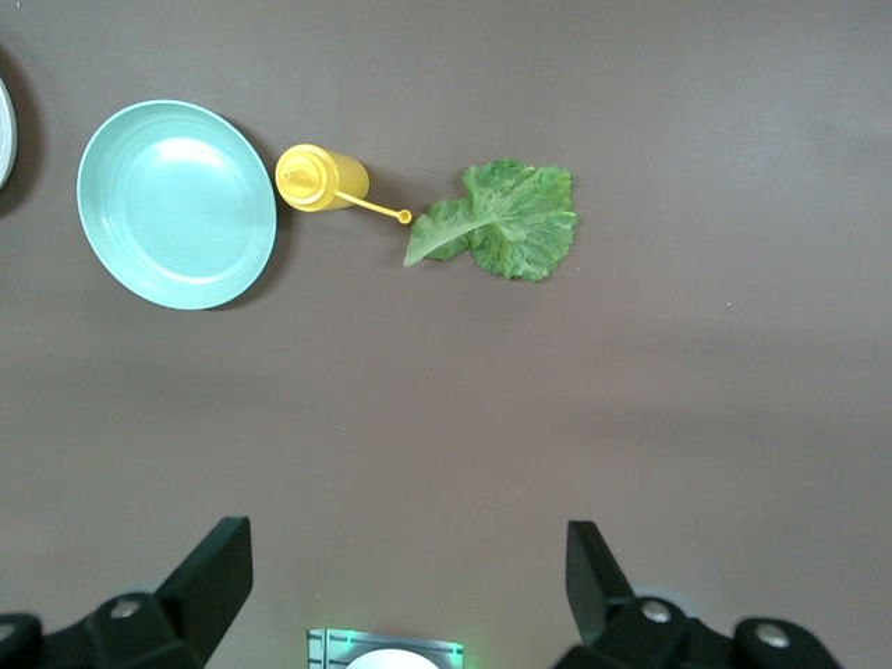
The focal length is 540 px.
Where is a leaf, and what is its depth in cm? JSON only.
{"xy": [516, 219], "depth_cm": 51.6}
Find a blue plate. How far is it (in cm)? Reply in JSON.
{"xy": [174, 188], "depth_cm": 53.5}
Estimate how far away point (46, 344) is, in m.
0.59
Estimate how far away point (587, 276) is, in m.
0.54
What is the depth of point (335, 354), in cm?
58.0
